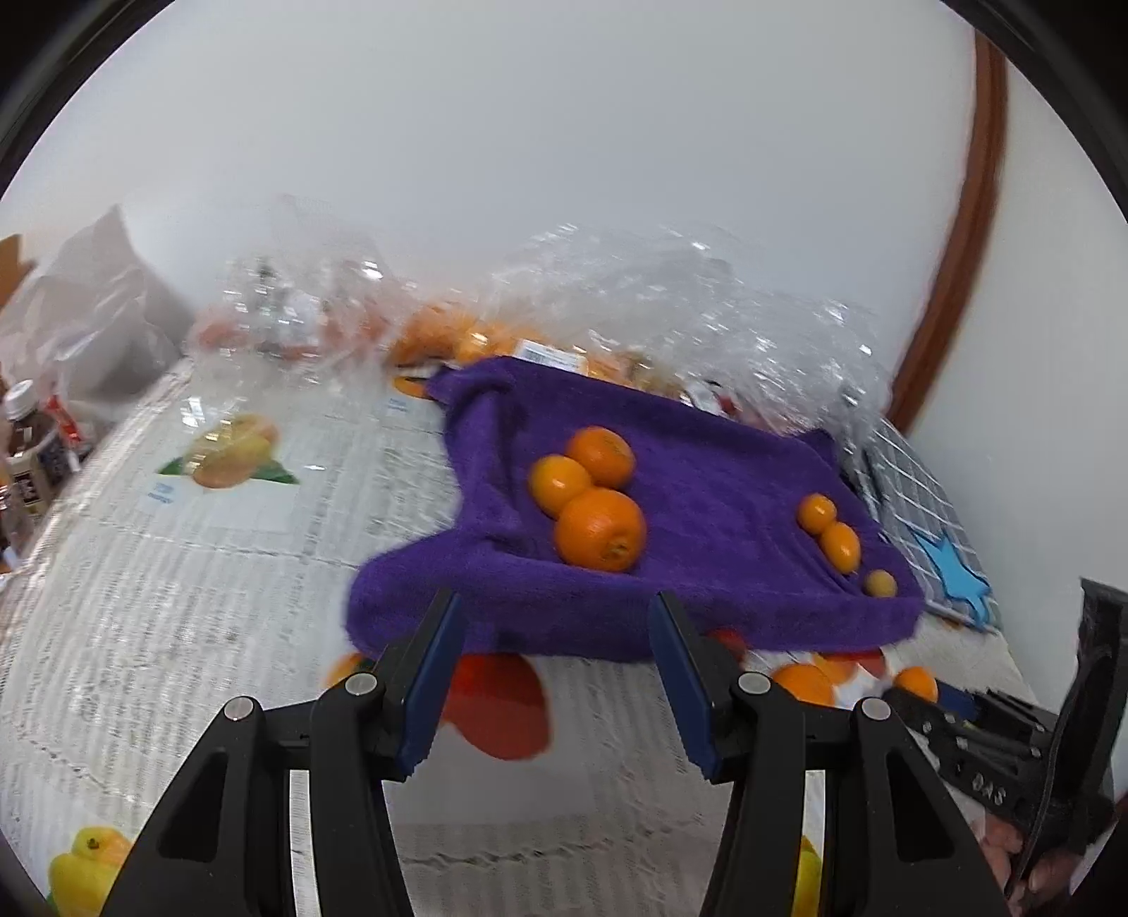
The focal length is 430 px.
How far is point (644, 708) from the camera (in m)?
0.163
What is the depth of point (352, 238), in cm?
26.1
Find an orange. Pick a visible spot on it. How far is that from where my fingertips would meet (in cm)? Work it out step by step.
Where the fingertips would meet: at (556, 602), depth ≈ 13.1 cm
Orange: at (601, 530), depth ≈ 19.0 cm
Ahead = object depth − fingertip depth = 19.0 − 13.1 = 5.9 cm
Right of the fingertips ≈ 1.9 cm
Down from the fingertips ≈ -1.7 cm
Straight-line distance = √(ahead² + right² + down²) = √(5.9² + 1.9² + (-1.7)²) = 6.4 cm
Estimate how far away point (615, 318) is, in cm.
40.6
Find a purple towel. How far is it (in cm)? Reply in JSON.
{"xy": [718, 488], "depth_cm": 32.3}
